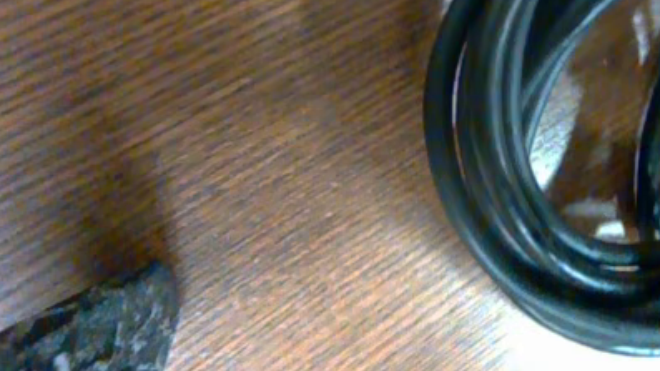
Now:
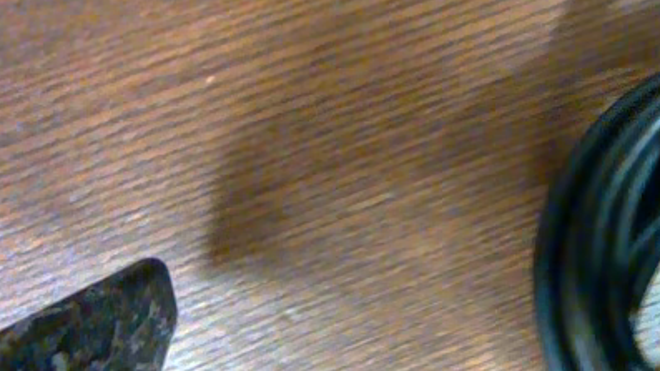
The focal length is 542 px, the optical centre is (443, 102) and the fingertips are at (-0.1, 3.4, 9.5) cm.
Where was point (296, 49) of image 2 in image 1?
out of view
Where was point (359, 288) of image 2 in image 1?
[232, 187]
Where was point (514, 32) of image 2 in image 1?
out of view
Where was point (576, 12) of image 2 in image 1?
out of view
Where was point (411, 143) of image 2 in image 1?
[265, 18]
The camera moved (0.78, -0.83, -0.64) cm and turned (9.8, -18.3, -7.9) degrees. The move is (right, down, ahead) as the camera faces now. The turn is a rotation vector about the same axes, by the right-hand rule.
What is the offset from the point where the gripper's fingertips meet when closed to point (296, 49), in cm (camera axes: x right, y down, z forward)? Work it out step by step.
Match in image 1: out of view, so can't triangulate
Depth ≈ 10.7 cm
Right of the camera = (x - centre x) · depth / focal length = (296 - 443) · 10.7 / 542 = -2.9 cm
Down from the camera = (y - centre y) · depth / focal length = (49 - 102) · 10.7 / 542 = -1.0 cm
Offset = (right, down, depth) - fingertips = (-2.9, -1.0, 10.7) - (-0.1, 3.4, 9.5) = (-2.8, -4.4, 1.2) cm
Between the fingers? no
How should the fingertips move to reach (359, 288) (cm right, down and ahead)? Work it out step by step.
Match in image 1: (232, 187)
Lens distortion: small
Without the rotation = (232, 187) rotated by (-9.8, 18.3, 7.9) degrees = (395, 259)
Shift in x = 395 - 359 = 36 px
Pixels from centre = 395 - 443 = -48 px
Depth = (focal length · move right - pixels from centre · move ahead) / shift = (542 · 0.78 - (-48) · (-0.64)) / 36 = (422.76 - 30.72) / 36 = 392.04 / 36 = 10.9 cm
Right of the camera = (x - centre x) · depth / focal length = (359 - 443) · 10.9 / 542 = -1.7 cm
Down from the camera = (y - centre y) · depth / focal length = (288 - 102) · 10.9 / 542 = 3.7 cm
Offset = (right, down, depth) - fingertips = (-1.7, 3.7, 10.9) - (-0.1, 3.4, 9.5) = (-1.6, 0.3, 1.4) cm
Between the fingers? maybe
